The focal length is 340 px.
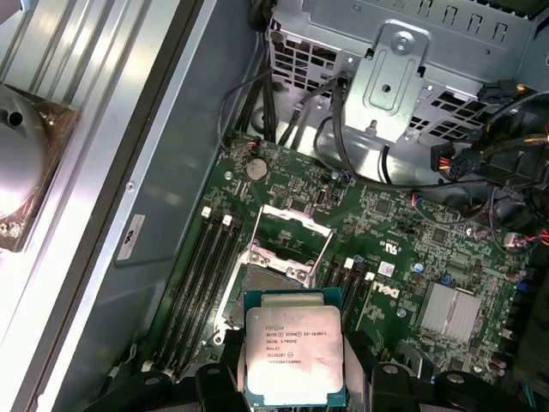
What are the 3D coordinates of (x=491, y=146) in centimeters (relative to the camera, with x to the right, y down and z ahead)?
(15.3, -4.5, 23.7)

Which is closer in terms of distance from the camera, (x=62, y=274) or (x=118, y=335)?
(x=118, y=335)

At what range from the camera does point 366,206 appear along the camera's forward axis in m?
0.32

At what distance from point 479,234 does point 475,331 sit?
0.09 m

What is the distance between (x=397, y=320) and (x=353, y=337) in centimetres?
19.8

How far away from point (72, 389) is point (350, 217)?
0.25m

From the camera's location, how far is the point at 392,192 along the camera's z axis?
32.0cm

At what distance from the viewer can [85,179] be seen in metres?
0.35

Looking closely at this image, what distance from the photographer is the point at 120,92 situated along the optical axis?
352 millimetres

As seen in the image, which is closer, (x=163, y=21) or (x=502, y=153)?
(x=502, y=153)

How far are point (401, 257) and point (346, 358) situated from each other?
197 mm

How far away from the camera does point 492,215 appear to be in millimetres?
308

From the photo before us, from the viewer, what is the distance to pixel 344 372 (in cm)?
14.5

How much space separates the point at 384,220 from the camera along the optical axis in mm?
318

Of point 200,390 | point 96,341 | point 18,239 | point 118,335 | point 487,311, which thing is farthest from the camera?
point 18,239

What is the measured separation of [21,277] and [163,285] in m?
0.15

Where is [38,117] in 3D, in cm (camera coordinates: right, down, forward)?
(-24.0, -9.4, 34.0)

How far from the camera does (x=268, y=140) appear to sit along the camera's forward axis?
33.9 cm

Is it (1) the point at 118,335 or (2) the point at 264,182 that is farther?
(2) the point at 264,182

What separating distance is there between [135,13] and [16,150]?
0.19 m

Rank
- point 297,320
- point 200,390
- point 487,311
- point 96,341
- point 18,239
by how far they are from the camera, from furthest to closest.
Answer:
point 18,239 > point 487,311 > point 96,341 > point 297,320 > point 200,390

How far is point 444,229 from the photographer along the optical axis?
1.034ft

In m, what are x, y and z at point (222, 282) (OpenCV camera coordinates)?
(-0.048, 0.068, 0.316)
